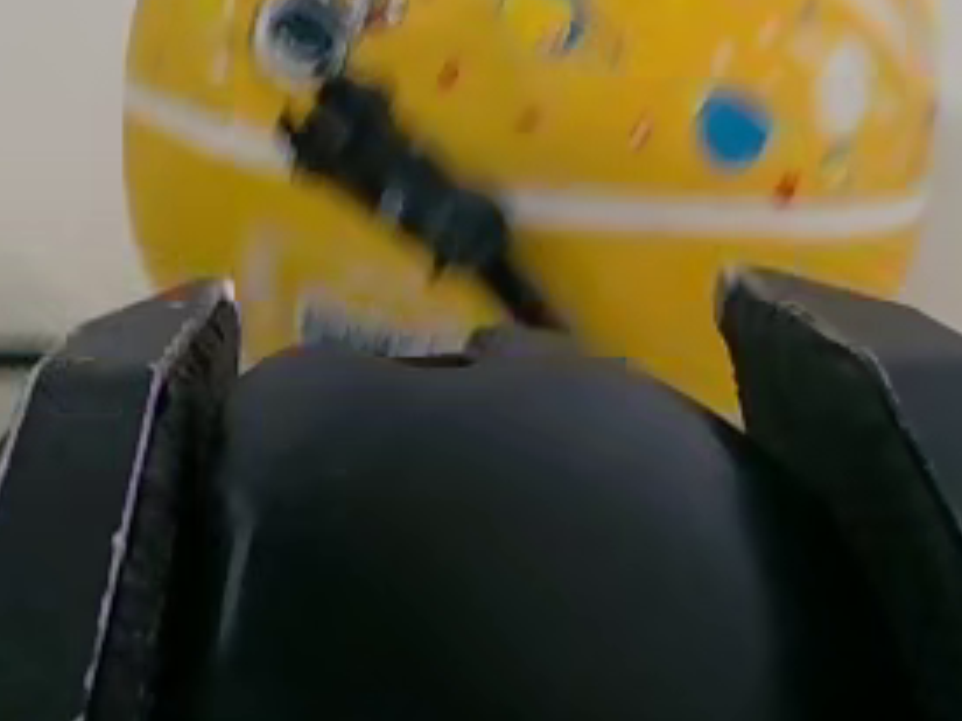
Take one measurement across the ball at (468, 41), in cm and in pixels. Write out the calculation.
Real size ≈ 16.0 cm
Edges: (133, 4), (937, 94)
Size in pixels = √((937 − 133)² + (94 − 4)²) = 809 px
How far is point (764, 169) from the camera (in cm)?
24.5
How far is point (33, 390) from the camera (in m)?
0.07
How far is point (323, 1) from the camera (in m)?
0.25
